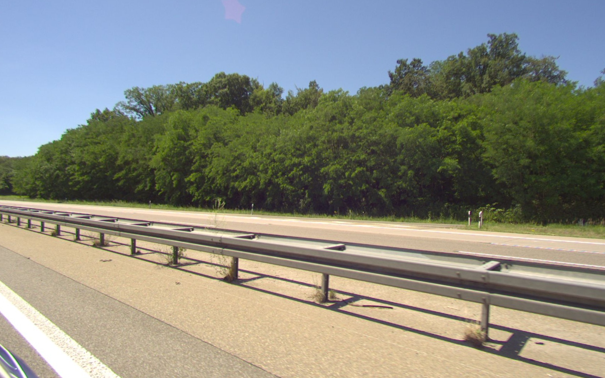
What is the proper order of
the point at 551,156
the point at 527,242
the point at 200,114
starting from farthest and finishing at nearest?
the point at 200,114, the point at 551,156, the point at 527,242

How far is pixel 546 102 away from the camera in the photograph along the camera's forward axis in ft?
102

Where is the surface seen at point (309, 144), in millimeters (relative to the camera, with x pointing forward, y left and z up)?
(41276, -849, 4811)

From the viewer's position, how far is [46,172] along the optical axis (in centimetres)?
8081

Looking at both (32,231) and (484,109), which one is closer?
(32,231)

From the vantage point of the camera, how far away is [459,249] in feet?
36.6

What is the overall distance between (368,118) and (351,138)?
12.0 ft

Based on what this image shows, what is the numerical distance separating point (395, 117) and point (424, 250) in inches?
1203

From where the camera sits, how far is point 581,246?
13.1 m

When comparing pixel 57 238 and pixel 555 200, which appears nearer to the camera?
pixel 57 238

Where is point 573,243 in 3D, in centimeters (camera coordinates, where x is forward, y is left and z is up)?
(1441, -1079, -209)

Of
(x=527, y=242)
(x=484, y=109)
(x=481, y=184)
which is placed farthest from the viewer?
(x=484, y=109)

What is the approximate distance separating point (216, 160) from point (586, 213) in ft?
131

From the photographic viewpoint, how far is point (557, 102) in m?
31.7

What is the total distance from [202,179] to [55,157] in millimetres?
48390

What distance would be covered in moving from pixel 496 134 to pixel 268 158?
2474cm

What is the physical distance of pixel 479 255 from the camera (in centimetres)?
981

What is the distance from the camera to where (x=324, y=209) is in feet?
141

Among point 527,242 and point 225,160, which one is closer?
point 527,242

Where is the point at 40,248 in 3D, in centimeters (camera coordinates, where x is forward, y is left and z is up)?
(1012, 701, -155)

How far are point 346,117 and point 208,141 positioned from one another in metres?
20.9

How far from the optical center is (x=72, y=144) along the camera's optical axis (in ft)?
251

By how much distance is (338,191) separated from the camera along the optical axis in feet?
126
